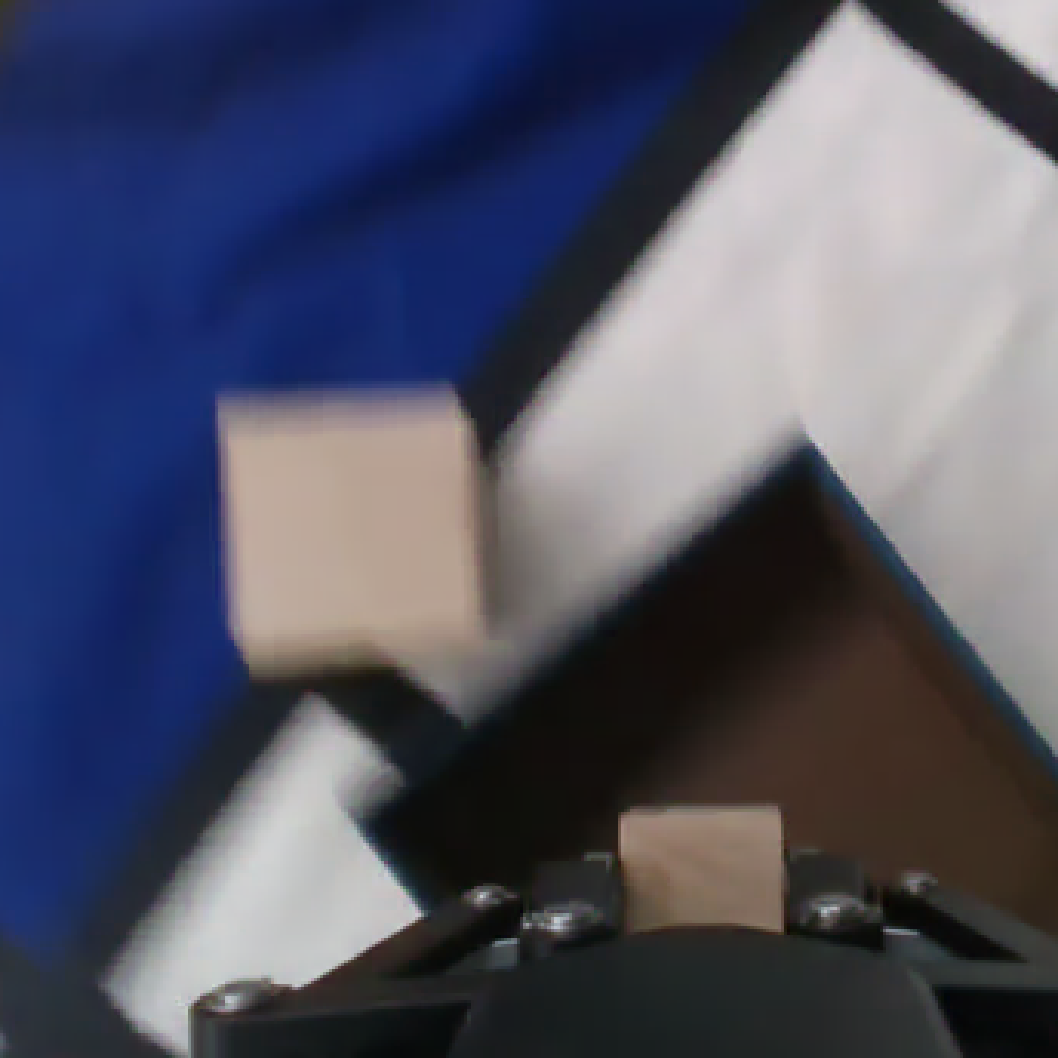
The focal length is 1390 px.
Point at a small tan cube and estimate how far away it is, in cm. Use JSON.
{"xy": [352, 462], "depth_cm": 35.6}
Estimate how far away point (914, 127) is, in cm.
43.8
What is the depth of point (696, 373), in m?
0.425
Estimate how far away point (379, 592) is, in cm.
35.3
